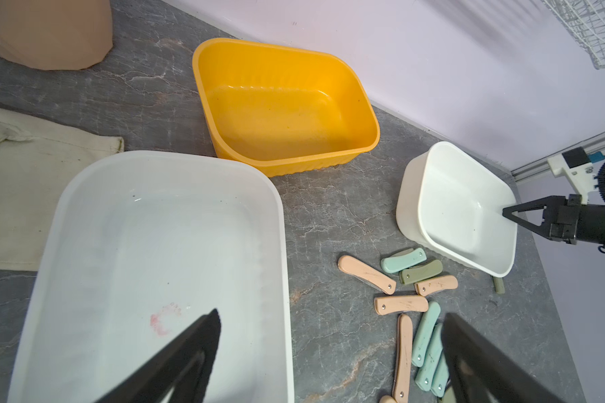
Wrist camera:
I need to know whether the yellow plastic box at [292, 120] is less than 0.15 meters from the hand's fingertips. No
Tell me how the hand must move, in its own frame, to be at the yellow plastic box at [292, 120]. Left: 0.049 meters; up: 0.029 meters; forward: 0.317 meters
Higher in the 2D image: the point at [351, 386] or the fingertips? The fingertips
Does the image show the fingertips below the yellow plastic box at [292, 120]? Yes
